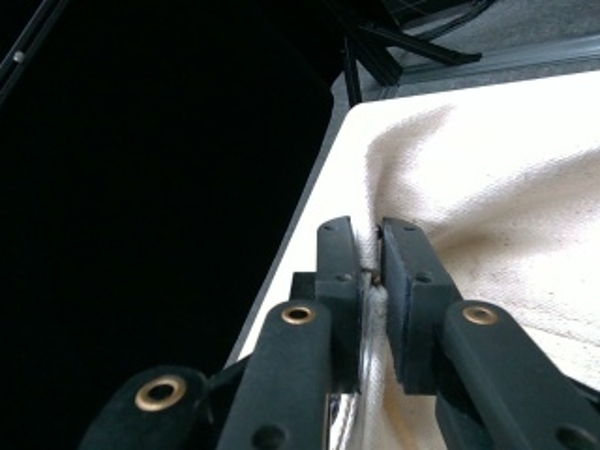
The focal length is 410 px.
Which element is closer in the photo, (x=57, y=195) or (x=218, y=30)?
(x=57, y=195)

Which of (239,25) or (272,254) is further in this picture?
(272,254)

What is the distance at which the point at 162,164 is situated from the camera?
115.1 cm

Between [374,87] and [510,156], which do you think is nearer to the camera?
[510,156]

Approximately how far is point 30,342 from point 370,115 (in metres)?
0.959

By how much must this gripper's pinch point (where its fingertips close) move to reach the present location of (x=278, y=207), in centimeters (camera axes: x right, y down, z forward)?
(-8.9, -6.9, 132.2)

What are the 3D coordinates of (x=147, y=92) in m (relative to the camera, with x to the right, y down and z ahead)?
(-0.397, -0.346, 1.096)

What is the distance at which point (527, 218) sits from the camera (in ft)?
0.485

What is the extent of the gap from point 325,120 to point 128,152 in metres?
0.729

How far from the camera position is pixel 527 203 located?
5.66 inches

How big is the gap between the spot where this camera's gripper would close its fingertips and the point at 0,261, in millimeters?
1089

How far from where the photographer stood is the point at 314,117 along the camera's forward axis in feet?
4.913

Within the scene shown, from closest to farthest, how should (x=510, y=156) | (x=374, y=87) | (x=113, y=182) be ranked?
(x=510, y=156) < (x=113, y=182) < (x=374, y=87)

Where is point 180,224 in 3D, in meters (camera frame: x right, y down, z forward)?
(-0.341, -0.003, 1.209)

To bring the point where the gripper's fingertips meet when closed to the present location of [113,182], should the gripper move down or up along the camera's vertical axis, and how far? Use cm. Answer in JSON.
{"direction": "up", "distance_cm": 11.4}

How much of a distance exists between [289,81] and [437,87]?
544mm

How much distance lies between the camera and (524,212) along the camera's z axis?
14.6cm

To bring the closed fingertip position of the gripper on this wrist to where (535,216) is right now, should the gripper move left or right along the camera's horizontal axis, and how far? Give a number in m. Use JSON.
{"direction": "right", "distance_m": 0.071}

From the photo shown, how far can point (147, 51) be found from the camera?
3.535 feet

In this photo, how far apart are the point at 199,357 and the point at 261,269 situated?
0.340m

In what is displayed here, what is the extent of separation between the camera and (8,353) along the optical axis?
3.263ft

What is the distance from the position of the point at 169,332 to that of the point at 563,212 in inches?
48.55

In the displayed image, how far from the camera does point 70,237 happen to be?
1.036 meters

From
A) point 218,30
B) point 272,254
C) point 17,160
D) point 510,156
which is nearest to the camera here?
point 510,156

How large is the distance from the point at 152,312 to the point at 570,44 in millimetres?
1452

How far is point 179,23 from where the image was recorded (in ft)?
3.662

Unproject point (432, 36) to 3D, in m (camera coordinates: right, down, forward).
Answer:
(0.516, -0.734, 1.545)
